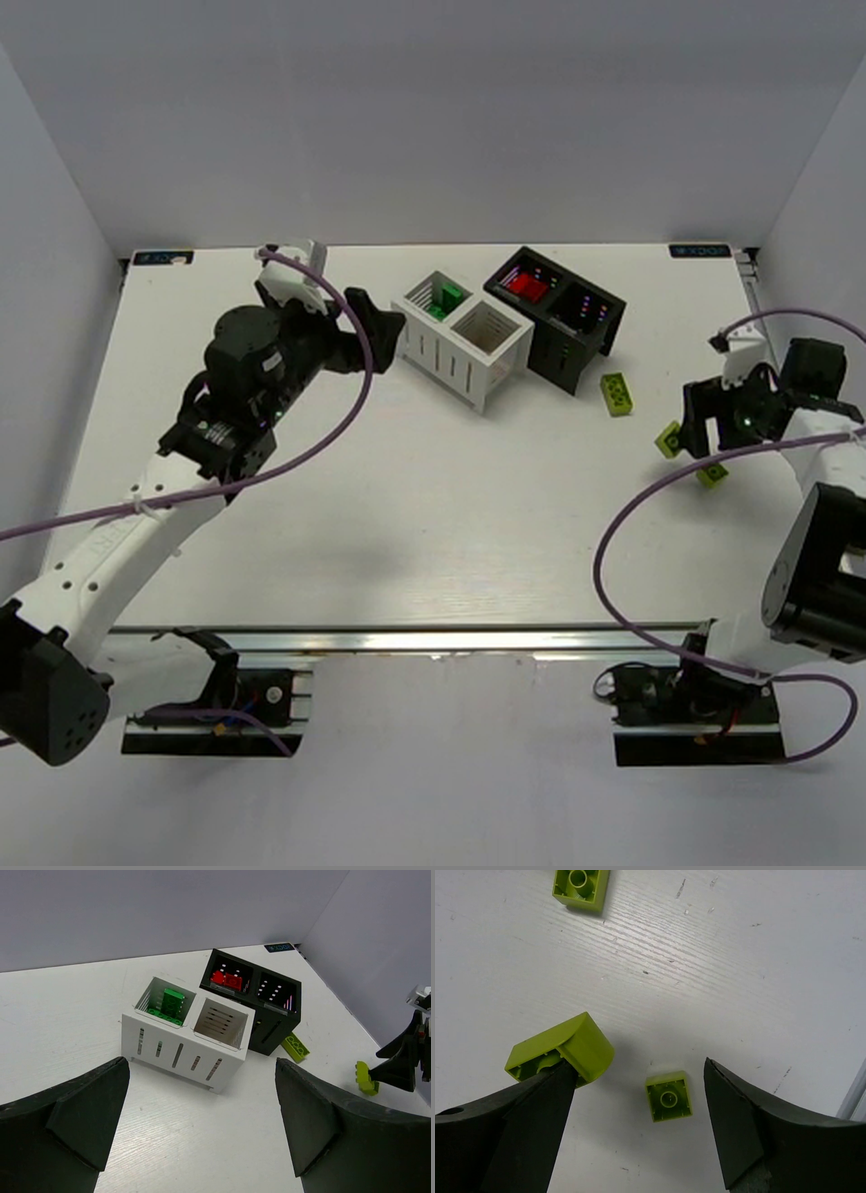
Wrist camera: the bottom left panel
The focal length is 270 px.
1. To grab the black bin @ x=269, y=1031, do I steer left or right?
Right
2. Along the gripper's forward direction, how far do the fingertips have left to the white bin @ x=177, y=1053 in inches?
6.2 inches
3. Moving forward 22 inches along where it's aimed, does the hand stay short of the black bin @ x=269, y=1031? Answer yes or no.
No
4. How big is the sideways gap from the hand to the white bin @ x=177, y=1053, and which way in inches?
Left 1.9 inches
